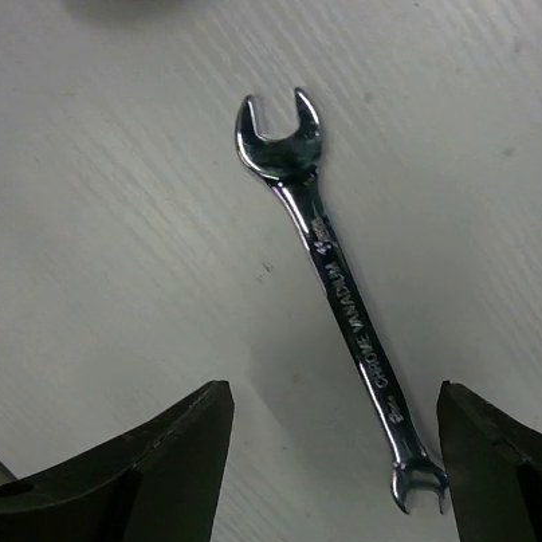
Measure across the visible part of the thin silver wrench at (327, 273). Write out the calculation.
Physical size ~ 11.4 cm
Edge pixels: (279, 138), (407, 496)
Size in pixels = sqrt((407 - 279)**2 + (496 - 138)**2) = 380 px
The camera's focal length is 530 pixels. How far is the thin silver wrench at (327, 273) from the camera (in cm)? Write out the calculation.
Depth = focal length * physical size / size in pixels = 530 * 11.4 / 380 = 15.9 cm
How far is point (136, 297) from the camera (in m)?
0.162
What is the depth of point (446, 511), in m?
0.171
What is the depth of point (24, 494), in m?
0.072
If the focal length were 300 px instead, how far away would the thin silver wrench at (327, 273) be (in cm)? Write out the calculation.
Depth = focal length * physical size / size in pixels = 300 * 11.4 / 380 = 9.0 cm
